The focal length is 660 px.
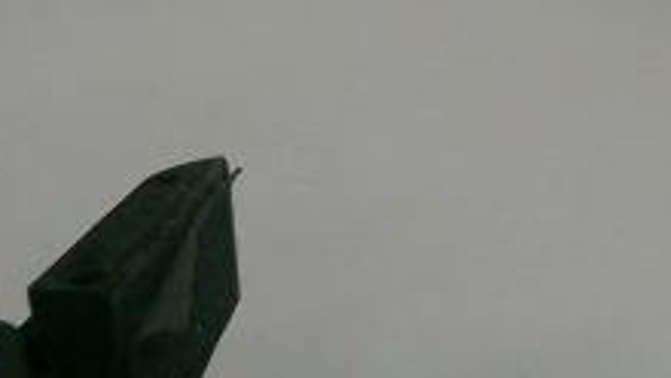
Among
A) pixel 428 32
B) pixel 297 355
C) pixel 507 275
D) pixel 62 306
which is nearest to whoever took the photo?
pixel 62 306

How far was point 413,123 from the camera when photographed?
270 millimetres

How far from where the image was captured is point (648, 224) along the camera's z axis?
234 millimetres

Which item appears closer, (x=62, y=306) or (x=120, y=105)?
(x=62, y=306)

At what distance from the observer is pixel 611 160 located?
0.851ft

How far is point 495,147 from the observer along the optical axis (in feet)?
0.859

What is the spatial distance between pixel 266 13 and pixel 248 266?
0.533ft

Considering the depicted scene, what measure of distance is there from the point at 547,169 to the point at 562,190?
0.012 m

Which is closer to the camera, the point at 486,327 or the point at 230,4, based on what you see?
the point at 486,327

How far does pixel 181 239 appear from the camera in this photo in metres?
0.082

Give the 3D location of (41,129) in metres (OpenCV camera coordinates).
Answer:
(-0.106, -0.022, 0.252)

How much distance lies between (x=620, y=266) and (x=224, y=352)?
13.2cm

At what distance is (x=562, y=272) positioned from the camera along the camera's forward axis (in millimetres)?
215

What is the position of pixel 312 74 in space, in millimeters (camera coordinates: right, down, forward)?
(-9, -50, 291)

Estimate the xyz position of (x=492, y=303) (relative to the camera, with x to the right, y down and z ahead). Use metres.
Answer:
(0.049, 0.036, 0.204)

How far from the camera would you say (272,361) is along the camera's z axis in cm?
18.6

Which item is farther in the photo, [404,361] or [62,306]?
[404,361]

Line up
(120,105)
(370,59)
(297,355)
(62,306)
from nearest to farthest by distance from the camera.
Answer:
1. (62,306)
2. (297,355)
3. (120,105)
4. (370,59)

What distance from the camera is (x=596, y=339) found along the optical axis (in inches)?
7.70

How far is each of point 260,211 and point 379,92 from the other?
0.086 metres

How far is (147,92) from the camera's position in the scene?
0.273 m

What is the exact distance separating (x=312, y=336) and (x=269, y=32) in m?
0.172

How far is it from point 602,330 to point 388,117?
0.120 meters
